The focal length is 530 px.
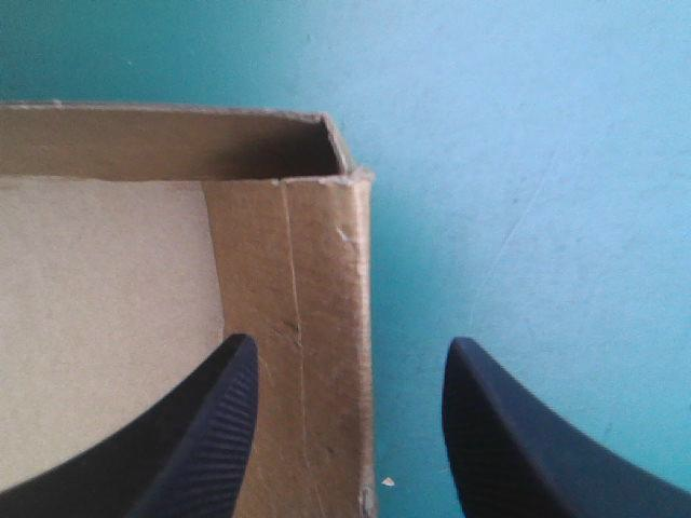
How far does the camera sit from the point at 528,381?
0.784 feet

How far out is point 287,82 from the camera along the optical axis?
0.756 ft

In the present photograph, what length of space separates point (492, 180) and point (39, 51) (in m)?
0.205

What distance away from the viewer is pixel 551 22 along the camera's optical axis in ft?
0.733

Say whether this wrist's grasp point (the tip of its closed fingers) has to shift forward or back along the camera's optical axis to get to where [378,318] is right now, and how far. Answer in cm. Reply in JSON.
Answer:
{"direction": "forward", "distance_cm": 11.8}

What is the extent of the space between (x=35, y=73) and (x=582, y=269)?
0.253 metres

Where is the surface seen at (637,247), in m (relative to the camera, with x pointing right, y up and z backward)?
(0.126, -0.006, -0.231)

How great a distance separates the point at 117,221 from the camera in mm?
225

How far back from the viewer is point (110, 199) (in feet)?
0.734

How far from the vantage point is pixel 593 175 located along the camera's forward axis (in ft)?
0.753

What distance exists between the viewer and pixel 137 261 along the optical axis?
0.227 meters

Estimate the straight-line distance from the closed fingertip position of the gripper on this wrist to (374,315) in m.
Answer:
0.119

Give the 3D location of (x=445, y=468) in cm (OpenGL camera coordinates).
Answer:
(4.6, -10.7, -24.4)

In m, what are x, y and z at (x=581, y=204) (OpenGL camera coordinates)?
(0.102, 0.013, -0.231)

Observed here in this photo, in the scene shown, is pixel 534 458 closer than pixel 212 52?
Yes

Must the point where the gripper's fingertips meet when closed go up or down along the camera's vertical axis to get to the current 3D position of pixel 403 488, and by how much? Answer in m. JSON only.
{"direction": "down", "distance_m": 0.084}

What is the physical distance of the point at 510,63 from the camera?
22.6 cm

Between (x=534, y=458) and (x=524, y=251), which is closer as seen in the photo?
(x=534, y=458)

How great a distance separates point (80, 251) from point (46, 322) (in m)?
0.034

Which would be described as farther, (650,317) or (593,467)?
(650,317)

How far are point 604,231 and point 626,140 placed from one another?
3.9 cm

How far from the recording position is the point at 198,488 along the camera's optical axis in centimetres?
7.9

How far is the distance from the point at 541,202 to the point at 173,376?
17.6 centimetres

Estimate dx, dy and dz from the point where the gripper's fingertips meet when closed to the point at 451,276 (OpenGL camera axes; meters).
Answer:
(0.046, 0.013, -0.115)

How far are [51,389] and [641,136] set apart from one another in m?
0.274
